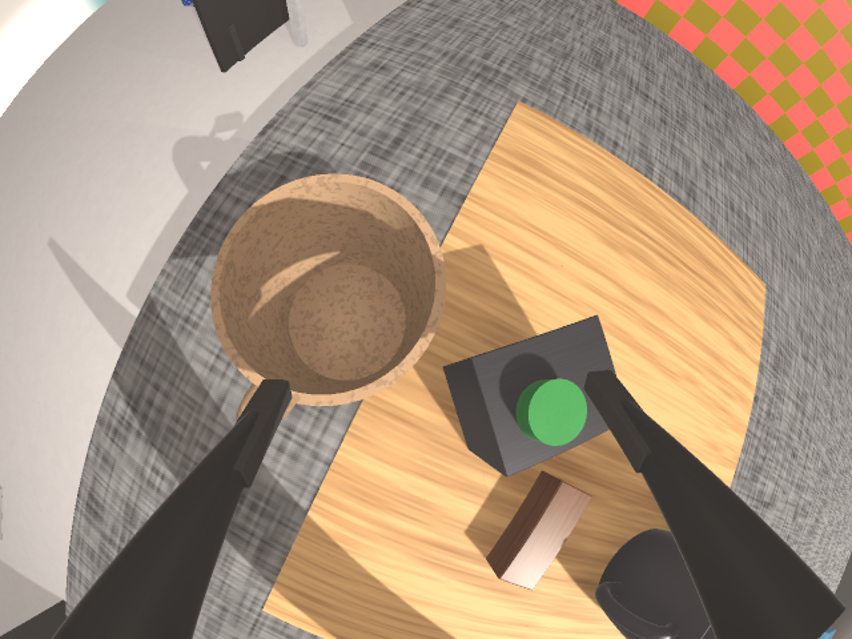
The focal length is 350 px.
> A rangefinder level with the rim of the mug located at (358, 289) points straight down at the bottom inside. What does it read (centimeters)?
approx. 8.3 centimetres
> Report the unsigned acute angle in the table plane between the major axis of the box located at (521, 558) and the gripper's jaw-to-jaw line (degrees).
approx. 57°
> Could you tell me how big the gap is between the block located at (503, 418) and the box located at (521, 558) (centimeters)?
approx. 3.2 centimetres
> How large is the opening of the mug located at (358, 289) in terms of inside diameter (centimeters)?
approx. 8.3 centimetres
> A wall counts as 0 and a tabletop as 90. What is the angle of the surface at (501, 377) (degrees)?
approx. 90°
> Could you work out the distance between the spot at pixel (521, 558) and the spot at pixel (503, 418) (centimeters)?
approx. 10.3 centimetres
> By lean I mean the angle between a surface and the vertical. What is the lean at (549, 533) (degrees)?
approx. 90°
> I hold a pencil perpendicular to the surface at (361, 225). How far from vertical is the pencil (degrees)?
approx. 86°
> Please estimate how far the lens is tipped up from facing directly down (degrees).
approx. 13°
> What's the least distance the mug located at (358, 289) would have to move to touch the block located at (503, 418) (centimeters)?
approx. 1.9 centimetres
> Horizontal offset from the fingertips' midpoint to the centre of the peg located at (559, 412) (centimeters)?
approx. 5.2 centimetres
